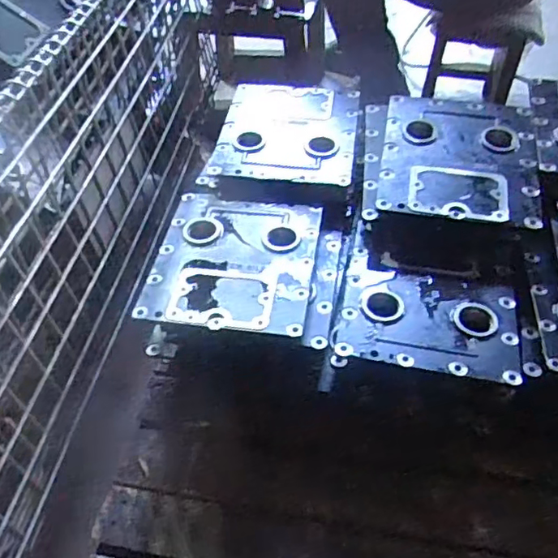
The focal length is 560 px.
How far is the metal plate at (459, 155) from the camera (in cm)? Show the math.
Opposite edges: (379, 163), (537, 163)
Real span ≈ 23.6 cm
Span in pixels = 537 − 379 = 158 px
Depth = focal length × real span ÷ span in pixels = 560 × 23.6 ÷ 158 = 83.6 cm
